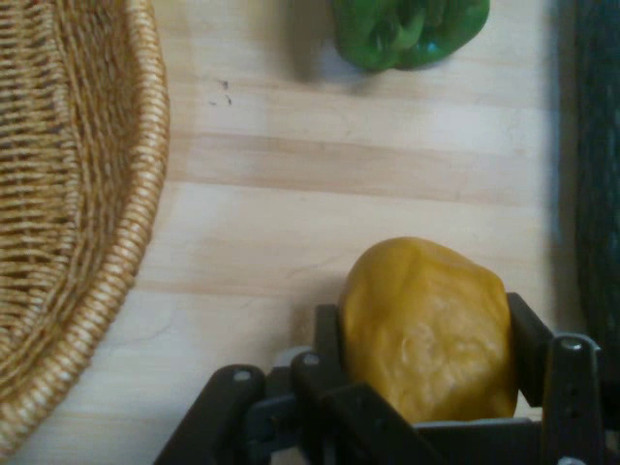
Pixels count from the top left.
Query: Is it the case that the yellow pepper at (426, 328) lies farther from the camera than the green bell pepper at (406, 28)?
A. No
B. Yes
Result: A
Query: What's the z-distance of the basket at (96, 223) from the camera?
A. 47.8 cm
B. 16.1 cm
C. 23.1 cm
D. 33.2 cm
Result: C
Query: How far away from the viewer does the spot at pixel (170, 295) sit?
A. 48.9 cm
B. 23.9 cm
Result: B
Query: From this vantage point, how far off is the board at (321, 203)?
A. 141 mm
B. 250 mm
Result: B
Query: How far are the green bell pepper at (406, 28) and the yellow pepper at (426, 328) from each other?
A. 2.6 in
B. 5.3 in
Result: B
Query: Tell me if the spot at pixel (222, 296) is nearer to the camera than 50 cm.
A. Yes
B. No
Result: A
